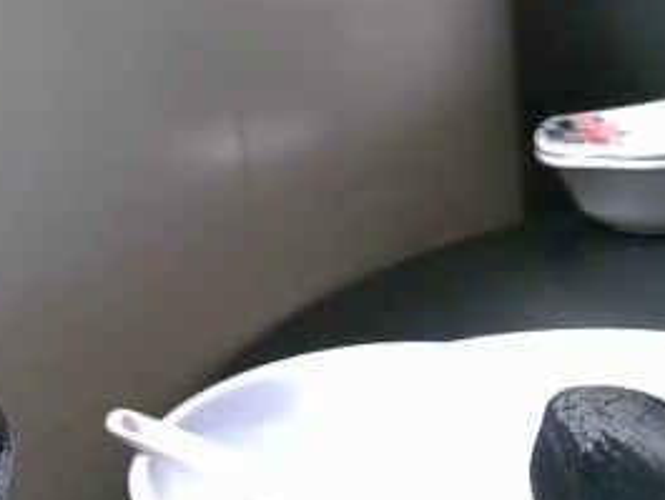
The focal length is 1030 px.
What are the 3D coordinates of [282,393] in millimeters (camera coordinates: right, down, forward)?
(-18, 50, 357)

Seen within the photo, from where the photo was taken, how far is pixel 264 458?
0.34 metres

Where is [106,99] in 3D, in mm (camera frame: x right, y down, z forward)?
(-104, -69, 466)

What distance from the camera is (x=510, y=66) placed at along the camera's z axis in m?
0.85

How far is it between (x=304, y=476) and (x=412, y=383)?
0.05 metres

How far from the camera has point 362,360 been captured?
0.36m

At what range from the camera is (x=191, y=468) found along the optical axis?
30.0 cm

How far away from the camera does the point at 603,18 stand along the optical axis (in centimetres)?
82.5

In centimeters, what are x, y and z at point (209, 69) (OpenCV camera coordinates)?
(-6.4, -9.3, 53.0)

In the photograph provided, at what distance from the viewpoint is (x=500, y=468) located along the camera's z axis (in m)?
0.33

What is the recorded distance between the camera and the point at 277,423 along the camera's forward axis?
35.3 centimetres

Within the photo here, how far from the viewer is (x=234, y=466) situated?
30.4 cm

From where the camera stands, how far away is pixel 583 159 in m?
0.62
